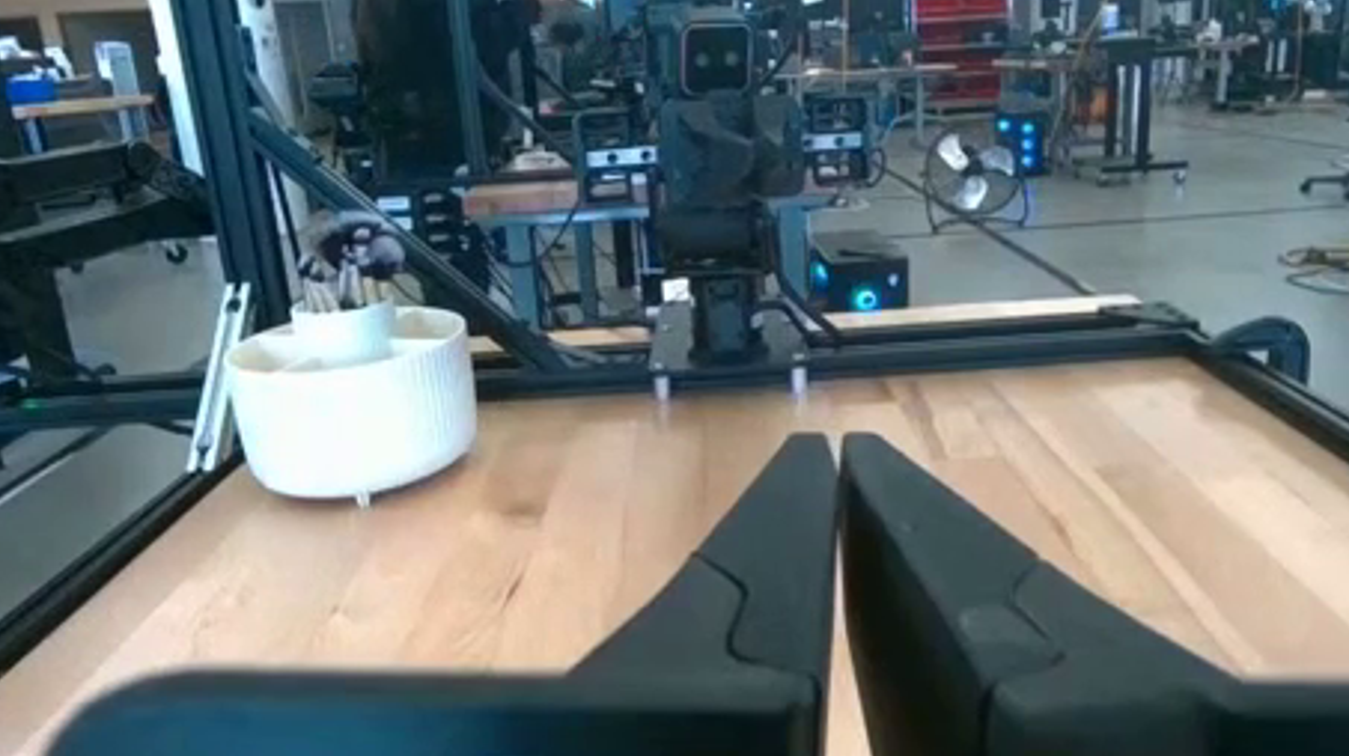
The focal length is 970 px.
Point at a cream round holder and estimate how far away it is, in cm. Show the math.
Position in the image: (352, 427)
Opposite edges: (239, 429), (471, 392)
Size in the image = √((471 - 239)² + (429 - 392)²) = 235 px
Real size ≈ 13.8 cm
Distance from the camera = focal length · real size / size in the image = 970 · 13.8 / 235 = 57.0 cm
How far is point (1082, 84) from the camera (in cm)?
415.5
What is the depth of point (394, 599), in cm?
49.0
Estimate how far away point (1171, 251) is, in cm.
352.0
